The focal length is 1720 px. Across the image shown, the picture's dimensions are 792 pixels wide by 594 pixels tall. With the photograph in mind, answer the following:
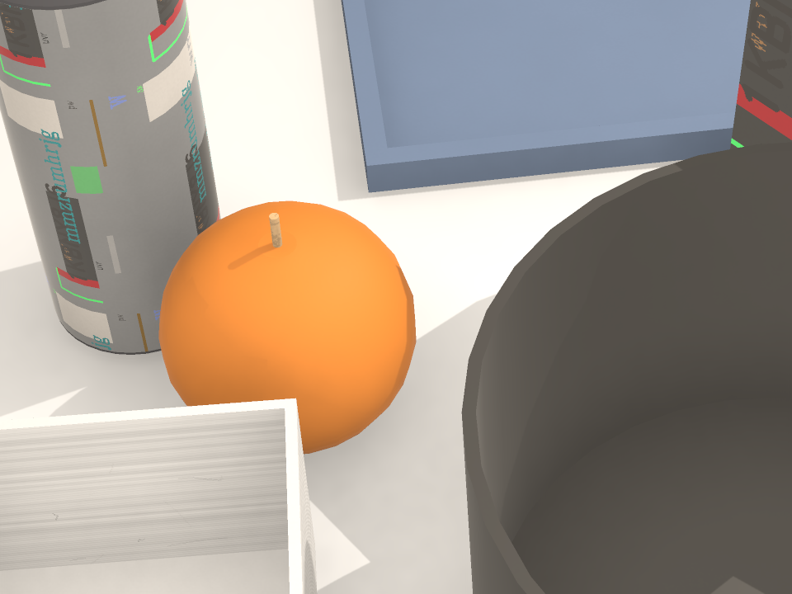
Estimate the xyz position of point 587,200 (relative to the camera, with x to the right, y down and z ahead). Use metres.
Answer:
(0.060, -0.031, 0.542)

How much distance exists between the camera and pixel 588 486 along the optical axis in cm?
46.1

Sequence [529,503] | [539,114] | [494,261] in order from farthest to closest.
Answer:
[539,114]
[494,261]
[529,503]

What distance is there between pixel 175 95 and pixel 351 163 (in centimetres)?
12.1

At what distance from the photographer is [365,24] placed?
0.588 meters

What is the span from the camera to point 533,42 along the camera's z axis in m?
0.591

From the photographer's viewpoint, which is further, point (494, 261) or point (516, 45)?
point (516, 45)

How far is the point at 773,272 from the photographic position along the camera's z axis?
1.457 feet

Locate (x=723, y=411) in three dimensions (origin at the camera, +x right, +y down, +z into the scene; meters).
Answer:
(0.091, 0.032, 0.477)

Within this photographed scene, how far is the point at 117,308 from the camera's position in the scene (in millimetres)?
485

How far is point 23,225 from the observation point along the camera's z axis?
544mm

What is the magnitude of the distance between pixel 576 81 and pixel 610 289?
0.540 ft

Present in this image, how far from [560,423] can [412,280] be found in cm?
9.0

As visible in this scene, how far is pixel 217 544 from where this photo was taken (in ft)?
1.474

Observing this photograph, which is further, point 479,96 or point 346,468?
point 479,96

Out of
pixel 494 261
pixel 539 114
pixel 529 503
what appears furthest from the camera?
pixel 539 114

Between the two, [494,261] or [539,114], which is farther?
[539,114]

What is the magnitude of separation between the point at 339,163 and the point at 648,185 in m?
0.168

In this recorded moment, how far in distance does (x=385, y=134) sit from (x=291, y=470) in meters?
0.191

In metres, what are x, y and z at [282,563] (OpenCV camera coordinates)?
(-0.030, 0.070, 0.450)

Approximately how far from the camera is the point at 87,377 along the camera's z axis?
50.0 centimetres

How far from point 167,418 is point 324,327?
0.160ft

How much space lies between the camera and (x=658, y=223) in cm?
42.1
